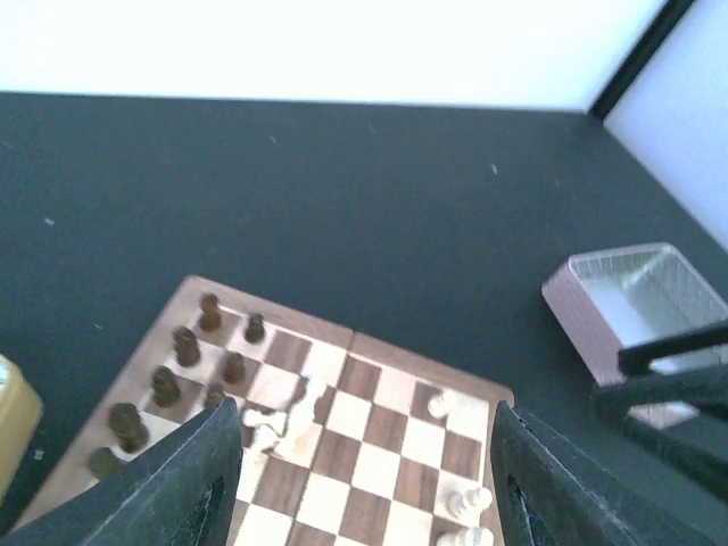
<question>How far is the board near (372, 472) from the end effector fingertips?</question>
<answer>0.232 m.</answer>
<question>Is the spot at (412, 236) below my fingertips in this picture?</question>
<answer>No.</answer>
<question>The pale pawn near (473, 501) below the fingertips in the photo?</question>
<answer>Yes.</answer>
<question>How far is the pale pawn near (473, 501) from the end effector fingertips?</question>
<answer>0.227 m.</answer>
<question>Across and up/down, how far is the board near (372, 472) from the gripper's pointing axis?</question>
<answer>Right: 0.002 m, then down: 0.181 m.</answer>
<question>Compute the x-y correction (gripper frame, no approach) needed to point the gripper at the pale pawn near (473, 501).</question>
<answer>Right: 0.067 m, then down: 0.180 m.</answer>
